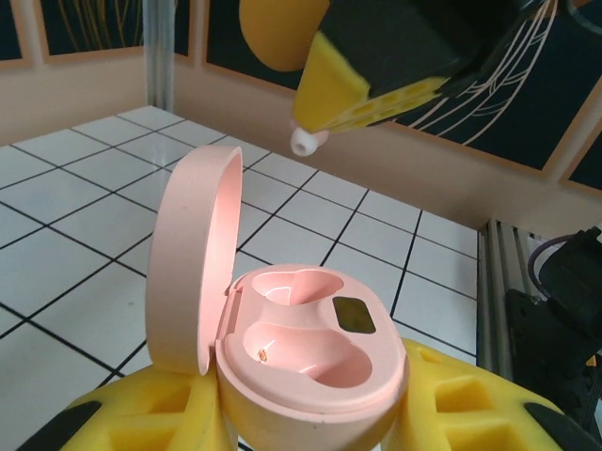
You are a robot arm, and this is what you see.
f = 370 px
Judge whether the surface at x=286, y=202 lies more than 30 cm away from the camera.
Yes.
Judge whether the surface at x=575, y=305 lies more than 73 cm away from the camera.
No.
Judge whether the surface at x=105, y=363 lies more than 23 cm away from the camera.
Yes.
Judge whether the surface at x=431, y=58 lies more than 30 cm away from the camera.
No.
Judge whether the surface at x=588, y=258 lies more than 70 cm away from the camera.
No.
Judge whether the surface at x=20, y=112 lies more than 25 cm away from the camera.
Yes.
